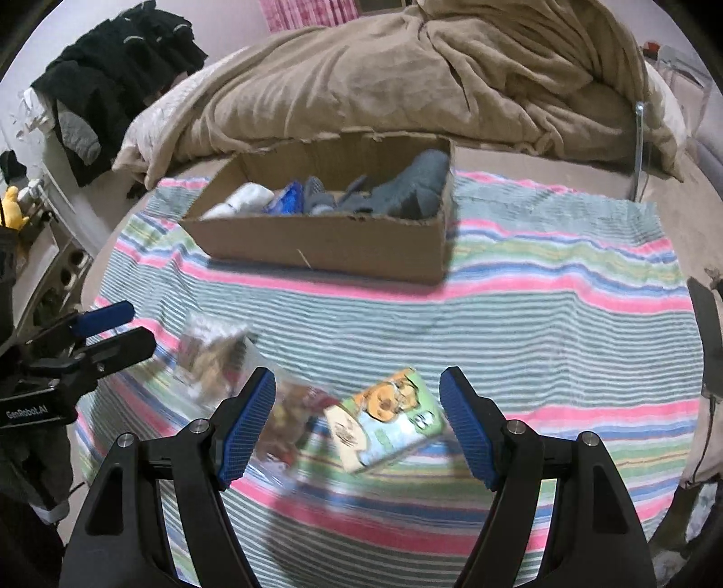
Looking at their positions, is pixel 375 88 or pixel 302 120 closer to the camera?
pixel 375 88

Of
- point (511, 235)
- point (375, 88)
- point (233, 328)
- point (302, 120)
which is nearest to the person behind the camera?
point (233, 328)

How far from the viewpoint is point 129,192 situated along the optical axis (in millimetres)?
1270

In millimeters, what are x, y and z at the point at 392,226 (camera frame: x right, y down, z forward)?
(21, -42, 163)

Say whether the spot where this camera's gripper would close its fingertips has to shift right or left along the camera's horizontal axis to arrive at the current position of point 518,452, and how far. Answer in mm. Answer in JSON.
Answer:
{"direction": "right", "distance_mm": 44}

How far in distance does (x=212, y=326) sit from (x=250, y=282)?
0.07m

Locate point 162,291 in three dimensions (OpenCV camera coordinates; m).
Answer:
(-0.218, -0.005, 0.256)

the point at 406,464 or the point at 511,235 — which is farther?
the point at 511,235

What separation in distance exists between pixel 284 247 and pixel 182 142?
583mm

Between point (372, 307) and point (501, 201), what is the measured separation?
18.0 centimetres

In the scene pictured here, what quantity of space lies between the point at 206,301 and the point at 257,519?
20.0 centimetres

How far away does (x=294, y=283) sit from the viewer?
0.778 feet

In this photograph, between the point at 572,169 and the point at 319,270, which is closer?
the point at 319,270

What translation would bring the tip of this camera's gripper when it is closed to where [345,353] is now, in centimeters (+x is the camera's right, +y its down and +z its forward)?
(-1.0, 0.3, 5.9)

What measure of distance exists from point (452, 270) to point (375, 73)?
36.6 cm

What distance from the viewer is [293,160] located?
28.1 cm

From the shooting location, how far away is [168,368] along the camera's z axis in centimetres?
21.3

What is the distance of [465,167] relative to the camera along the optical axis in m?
0.34

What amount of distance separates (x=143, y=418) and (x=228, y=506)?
0.335 feet

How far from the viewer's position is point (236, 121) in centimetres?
45.6

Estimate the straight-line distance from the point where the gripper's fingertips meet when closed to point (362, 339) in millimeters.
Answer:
63

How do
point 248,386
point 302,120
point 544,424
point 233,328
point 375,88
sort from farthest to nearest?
point 302,120 → point 375,88 → point 233,328 → point 544,424 → point 248,386

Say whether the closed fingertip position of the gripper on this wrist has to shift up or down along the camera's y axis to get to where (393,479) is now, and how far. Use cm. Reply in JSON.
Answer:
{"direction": "down", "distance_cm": 6.8}

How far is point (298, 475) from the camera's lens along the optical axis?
151mm

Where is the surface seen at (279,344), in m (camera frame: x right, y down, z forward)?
(-0.059, 0.037, 0.203)

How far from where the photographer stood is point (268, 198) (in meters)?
0.29

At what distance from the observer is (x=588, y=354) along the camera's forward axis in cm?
14.8
